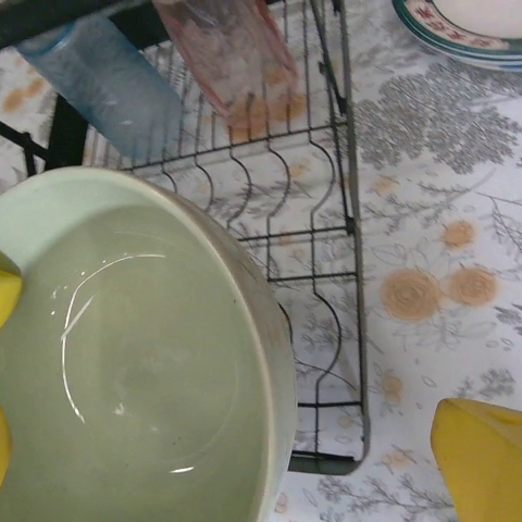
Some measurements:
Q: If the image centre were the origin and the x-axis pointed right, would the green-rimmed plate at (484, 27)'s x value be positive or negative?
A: Positive
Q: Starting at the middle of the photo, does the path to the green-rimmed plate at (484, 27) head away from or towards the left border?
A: Away from
